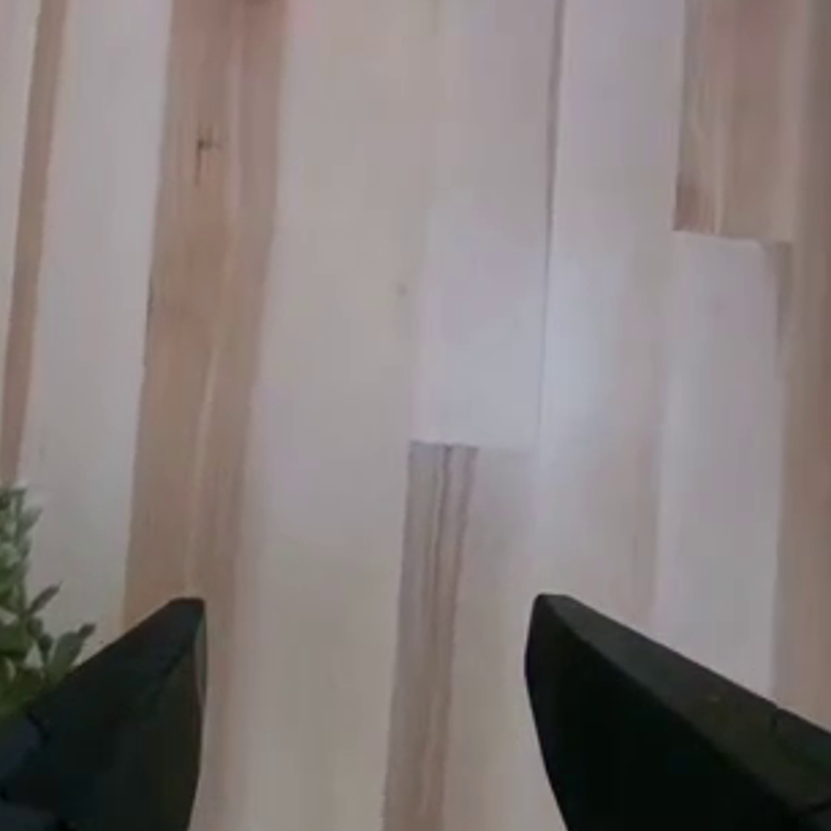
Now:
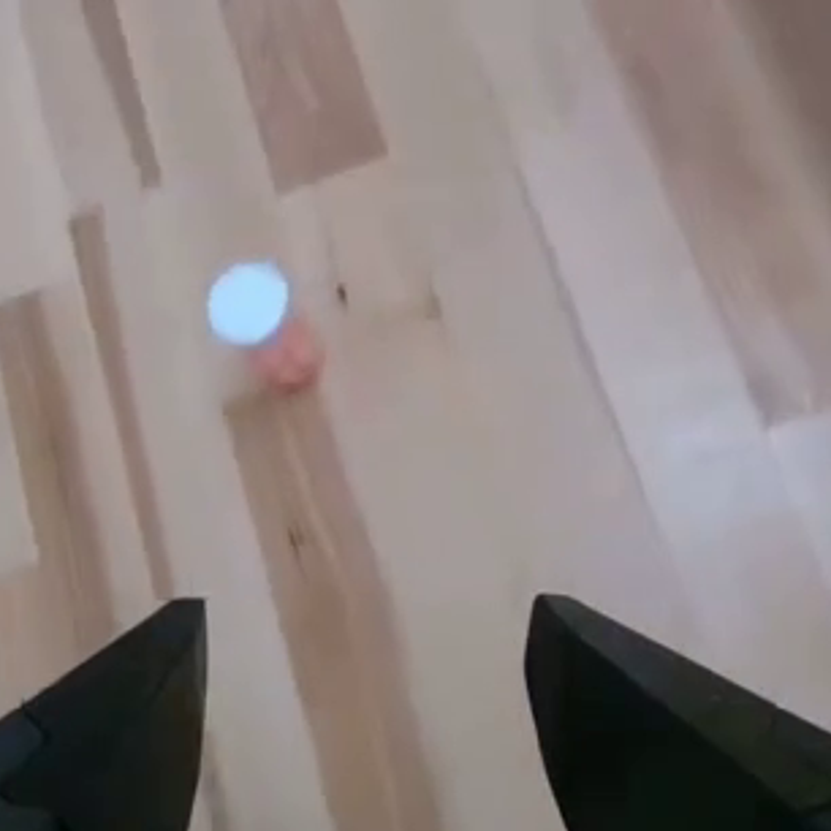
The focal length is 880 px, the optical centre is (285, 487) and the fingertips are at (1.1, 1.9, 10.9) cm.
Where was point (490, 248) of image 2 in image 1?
out of view
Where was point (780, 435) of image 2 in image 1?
[683, 241]
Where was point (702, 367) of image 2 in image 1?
[647, 146]
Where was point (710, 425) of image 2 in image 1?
[629, 201]
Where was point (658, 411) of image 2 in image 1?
[593, 169]
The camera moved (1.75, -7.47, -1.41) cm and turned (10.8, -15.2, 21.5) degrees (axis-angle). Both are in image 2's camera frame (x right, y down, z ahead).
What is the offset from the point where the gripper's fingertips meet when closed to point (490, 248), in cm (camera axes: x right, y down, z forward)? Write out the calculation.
Match in image 1: out of view, so can't triangulate
Depth by eye ≈ 32.6 cm
Right of the camera = (x - centre x) × depth / focal length = (490 - 285) × 32.6 / 880 = 7.6 cm
Down from the camera = (y - centre y) × depth / focal length = (248 - 487) × 32.6 / 880 = -8.9 cm
Offset = (right, down, depth) - fingertips = (7.6, -8.9, 32.6) - (1.1, 1.9, 10.9) = (6.5, -10.8, 21.7) cm
Would the fingertips close on that exact spot? no
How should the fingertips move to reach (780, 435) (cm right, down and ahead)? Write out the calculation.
Match in image 1: (683, 241)
Lens distortion: small
Corrected for the turn = (683, 241) rotated by (-10.8, 15.2, -21.5) degrees = (864, 200)
Shift in y = 200 - 435 = -235 px
Pixels from centre = 200 - 487 = -287 px
Depth = (focal length × move down - pixels from centre × move ahead) / shift = (880 × (-7.47) - (-287) × (-1.41)) / (-235) = (-6573.6 - 404.67) / (-235) = -6978.27 / (-235) = 29.7 cm
Right of the camera ≈ 16.9 cm
Down from the camera ≈ -1.8 cm
Offset = (right, down, depth) - fingertips = (16.9, -1.8, 29.7) - (1.1, 1.9, 10.9) = (15.8, -3.7, 18.8) cm
Would the fingertips close on that exact spot? no
